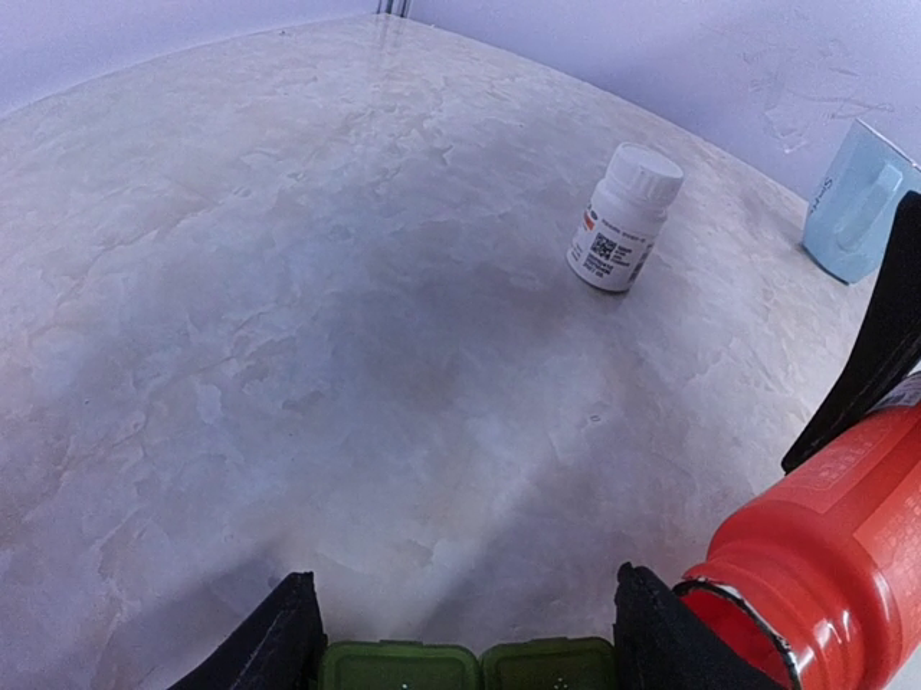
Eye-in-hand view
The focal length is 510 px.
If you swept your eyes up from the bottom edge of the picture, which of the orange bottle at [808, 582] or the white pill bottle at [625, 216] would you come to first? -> the orange bottle
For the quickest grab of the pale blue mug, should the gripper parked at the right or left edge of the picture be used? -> right
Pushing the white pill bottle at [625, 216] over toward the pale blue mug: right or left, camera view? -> right
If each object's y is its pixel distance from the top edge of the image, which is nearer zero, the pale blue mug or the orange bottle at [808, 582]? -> the pale blue mug
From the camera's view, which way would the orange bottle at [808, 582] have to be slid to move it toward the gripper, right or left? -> left
